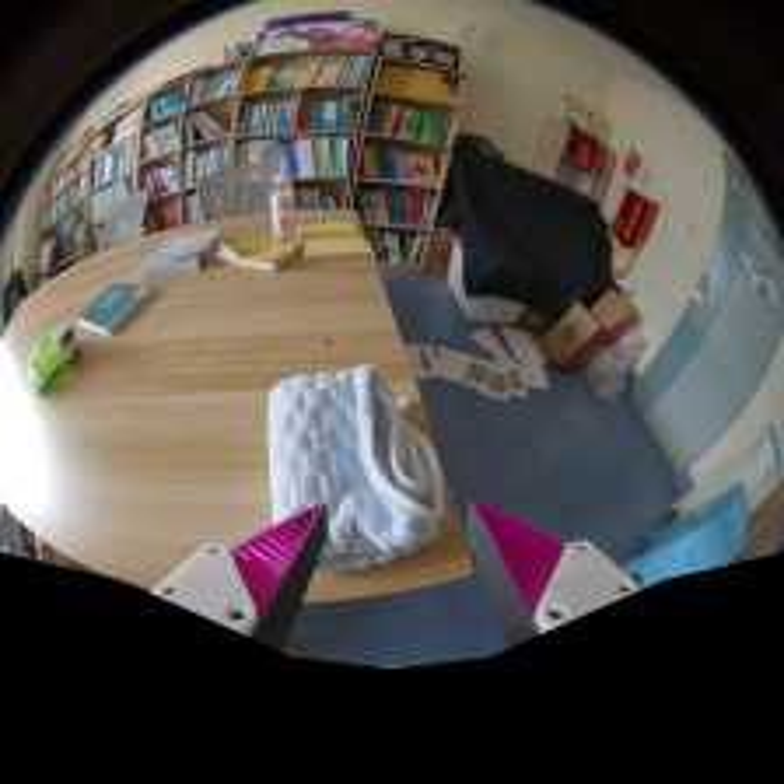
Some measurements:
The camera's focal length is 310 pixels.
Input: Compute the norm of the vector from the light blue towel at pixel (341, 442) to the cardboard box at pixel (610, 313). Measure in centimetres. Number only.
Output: 194.1
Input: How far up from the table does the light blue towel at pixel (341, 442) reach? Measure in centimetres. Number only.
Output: 9.1
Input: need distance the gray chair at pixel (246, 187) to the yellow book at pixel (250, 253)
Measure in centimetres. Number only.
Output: 95.9
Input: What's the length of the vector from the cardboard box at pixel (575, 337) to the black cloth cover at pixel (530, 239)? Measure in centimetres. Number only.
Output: 66.5
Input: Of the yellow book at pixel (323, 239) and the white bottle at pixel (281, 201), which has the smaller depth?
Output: white bottle
